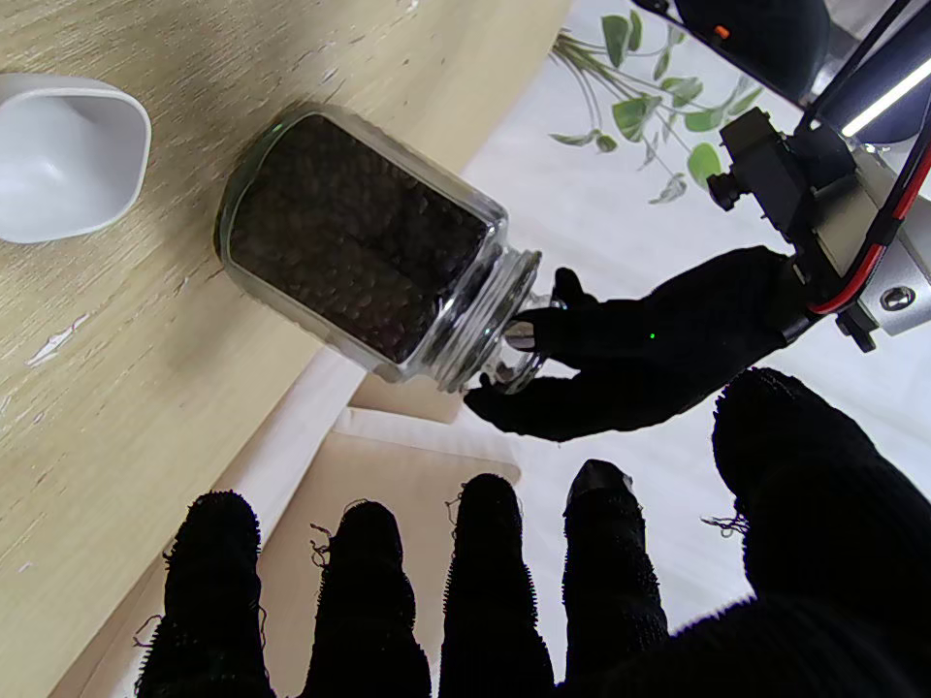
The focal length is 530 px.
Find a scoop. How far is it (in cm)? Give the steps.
Pixel: (42, 160)
Endpoints: (2, 239), (15, 73)
Apparent size = √((15 − 2)² + (239 − 73)²) = 167 px
True size ≈ 4.1 cm
Depth = focal length × true size ÷ apparent size = 530 × 4.1 ÷ 167 = 13.0 cm
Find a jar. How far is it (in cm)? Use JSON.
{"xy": [351, 243], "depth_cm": 25.2}
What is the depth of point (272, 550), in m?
0.529
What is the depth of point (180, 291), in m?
0.268
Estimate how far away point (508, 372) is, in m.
0.291
